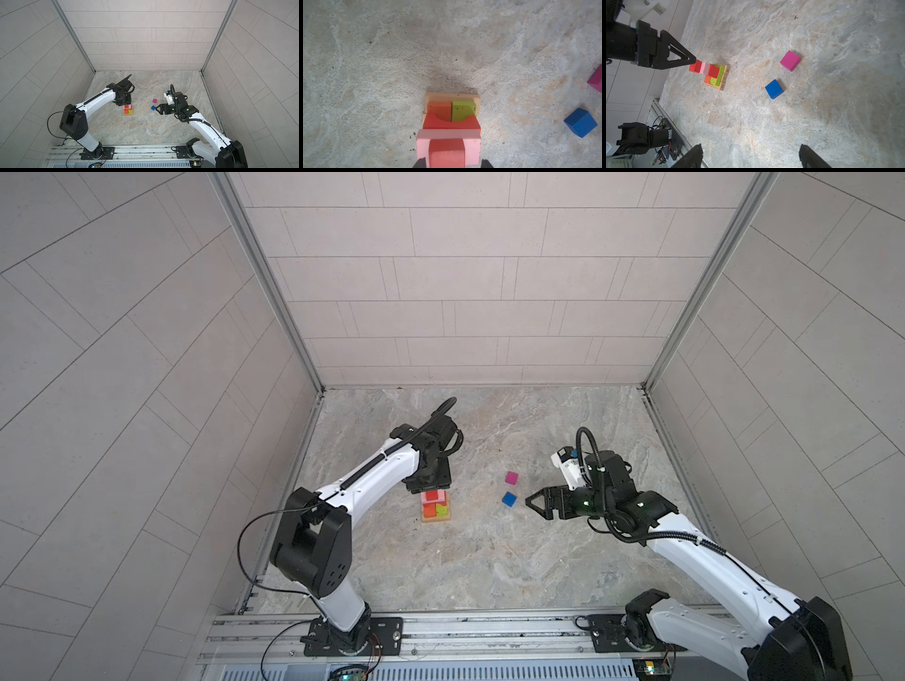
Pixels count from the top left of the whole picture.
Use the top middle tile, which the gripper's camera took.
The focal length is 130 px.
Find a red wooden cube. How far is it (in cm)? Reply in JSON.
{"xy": [446, 160], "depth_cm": 10.4}
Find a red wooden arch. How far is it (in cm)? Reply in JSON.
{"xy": [450, 126], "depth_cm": 13.4}
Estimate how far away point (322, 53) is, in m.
0.161
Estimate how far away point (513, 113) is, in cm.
19.8
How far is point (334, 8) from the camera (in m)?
0.153
